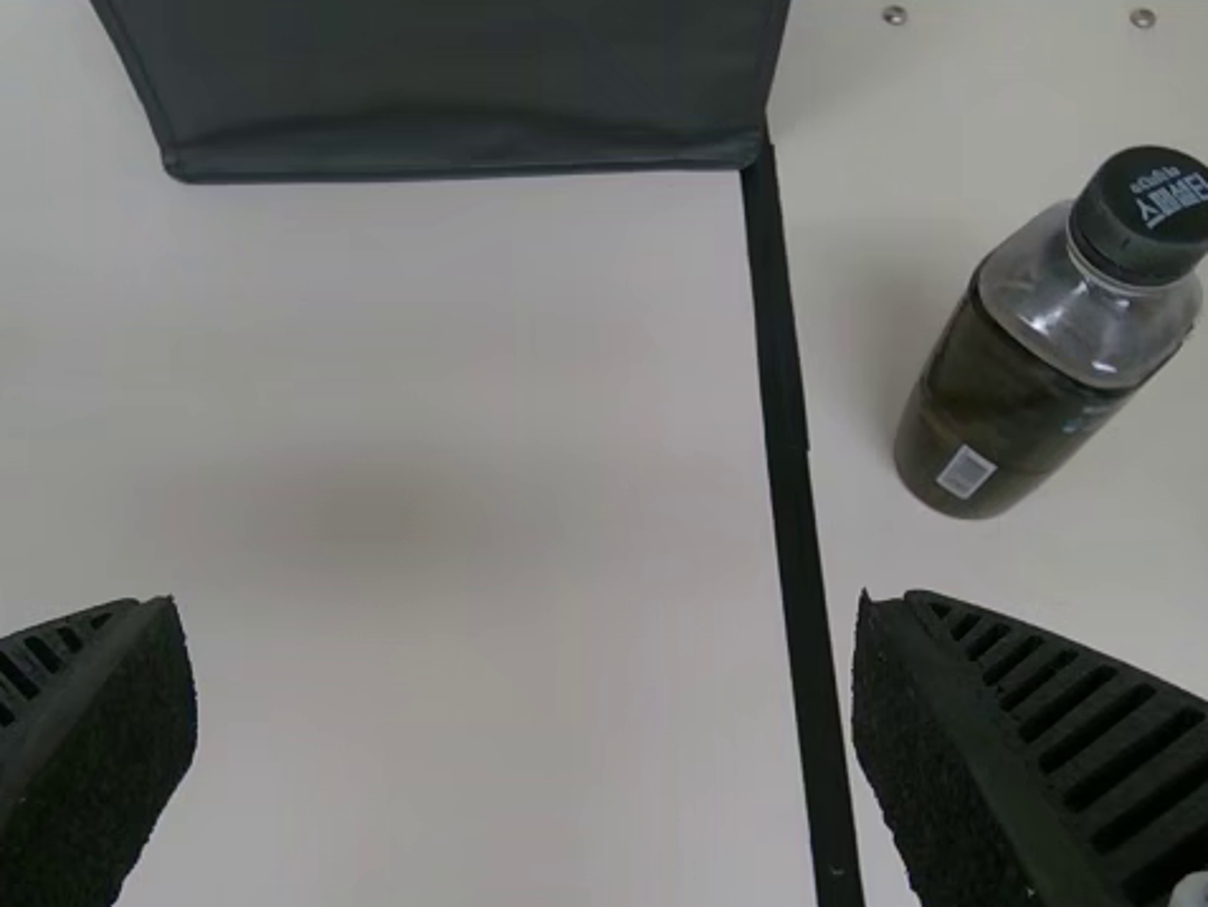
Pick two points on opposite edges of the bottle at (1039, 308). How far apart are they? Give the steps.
Real span ≈ 6.6 cm
Endpoints: (988, 257), (1128, 396)
Span in the image = √((1128 - 988)² + (396 - 257)²) = 197 px
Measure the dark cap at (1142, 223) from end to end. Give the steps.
Real span ≈ 4.2 cm
Endpoints: (1104, 275), (1193, 157)
Span in the image = √((1193 - 1104)² + (275 - 157)²) = 148 px
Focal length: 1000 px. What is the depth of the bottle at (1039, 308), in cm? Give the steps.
Distance from the camera = focal length · real span / span in the image = 1000 · 6.6 / 197 = 33.5 cm
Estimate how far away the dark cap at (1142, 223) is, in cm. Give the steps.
Distance from the camera = focal length · real span / span in the image = 1000 · 4.2 / 148 = 28.4 cm
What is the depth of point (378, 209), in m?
0.486
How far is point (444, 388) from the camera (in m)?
0.446
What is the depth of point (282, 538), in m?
0.417
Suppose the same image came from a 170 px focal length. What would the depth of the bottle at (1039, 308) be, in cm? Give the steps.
Distance from the camera = focal length · real span / span in the image = 170 · 6.6 / 197 = 5.7 cm
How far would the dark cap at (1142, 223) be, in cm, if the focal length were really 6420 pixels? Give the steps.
Distance from the camera = focal length · real span / span in the image = 6420 · 4.2 / 148 = 182.2 cm
